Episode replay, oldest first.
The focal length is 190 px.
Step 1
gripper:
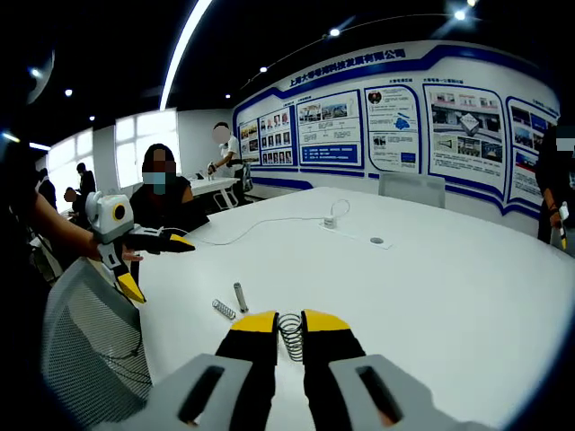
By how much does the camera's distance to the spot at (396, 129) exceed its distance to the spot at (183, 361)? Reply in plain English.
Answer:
Along the optical axis, the spot at (396, 129) is offset behind the spot at (183, 361) by 1.53 meters.
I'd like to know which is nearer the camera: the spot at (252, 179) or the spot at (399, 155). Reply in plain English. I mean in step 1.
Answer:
In the depth comparison of the spot at (252, 179) and the spot at (399, 155), the closer one is the spot at (399, 155).
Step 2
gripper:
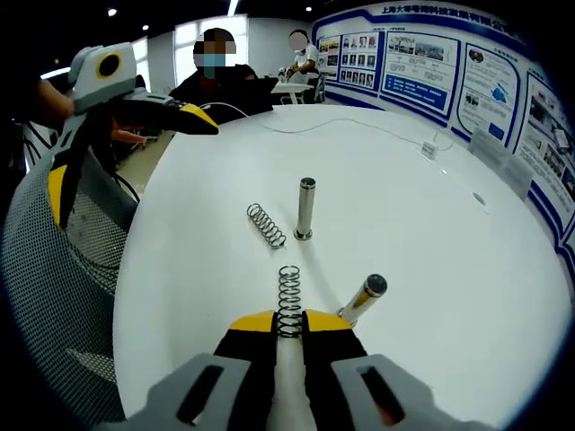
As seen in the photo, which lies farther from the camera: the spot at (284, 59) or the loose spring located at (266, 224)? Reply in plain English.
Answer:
Seen from the camera, of the spot at (284, 59) and the loose spring located at (266, 224) the further one is the spot at (284, 59).
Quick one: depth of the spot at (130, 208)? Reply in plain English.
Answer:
The spot at (130, 208) appears at a camera distance of 0.20 meters.
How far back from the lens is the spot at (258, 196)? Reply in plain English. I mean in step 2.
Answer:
The range from the camera to the spot at (258, 196) is 0.22 meters.
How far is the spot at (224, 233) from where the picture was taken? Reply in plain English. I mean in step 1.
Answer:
The image puts the spot at (224, 233) at a depth of 0.63 meters.
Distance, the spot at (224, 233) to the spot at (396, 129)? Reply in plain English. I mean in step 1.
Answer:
The spot at (224, 233) and the spot at (396, 129) sit about 2.10 meters from each other.
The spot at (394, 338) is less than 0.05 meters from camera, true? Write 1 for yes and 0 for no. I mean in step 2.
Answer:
0
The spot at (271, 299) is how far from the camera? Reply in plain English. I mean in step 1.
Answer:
The camera sees the spot at (271, 299) at a depth of 0.32 meters.
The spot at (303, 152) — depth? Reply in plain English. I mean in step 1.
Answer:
The spot at (303, 152) is at a depth of 2.92 meters.
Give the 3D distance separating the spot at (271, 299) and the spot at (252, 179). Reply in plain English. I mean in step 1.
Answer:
The distance of the spot at (271, 299) from the spot at (252, 179) is about 4.31 meters.
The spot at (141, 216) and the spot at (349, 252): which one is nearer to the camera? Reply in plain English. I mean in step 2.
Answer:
Of the spot at (141, 216) and the spot at (349, 252), the lower depth value goes to the spot at (349, 252).
